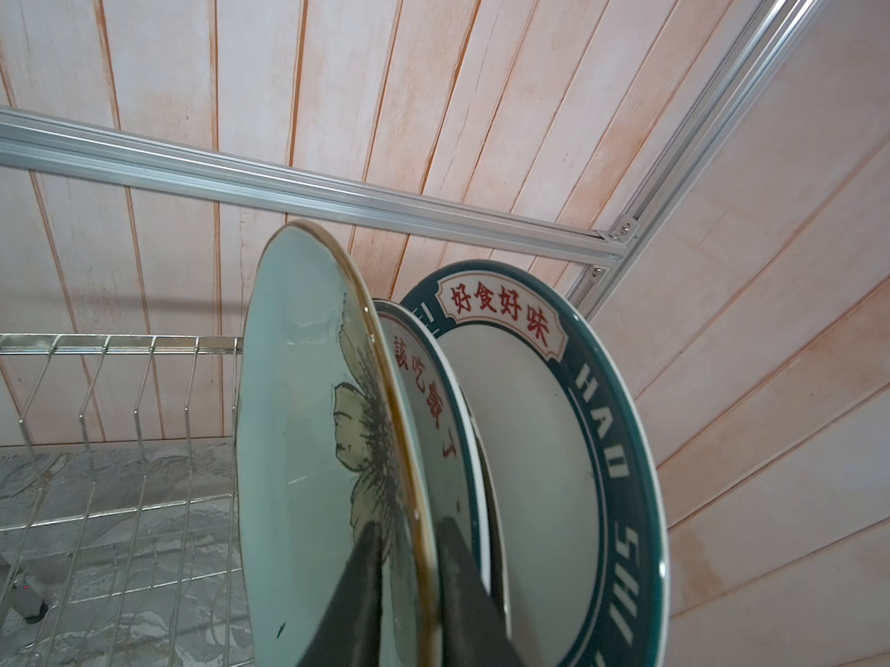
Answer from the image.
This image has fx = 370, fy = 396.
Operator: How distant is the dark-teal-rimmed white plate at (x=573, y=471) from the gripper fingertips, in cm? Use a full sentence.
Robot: The gap between the jaw tips and the dark-teal-rimmed white plate at (x=573, y=471) is about 6.8 centimetres.
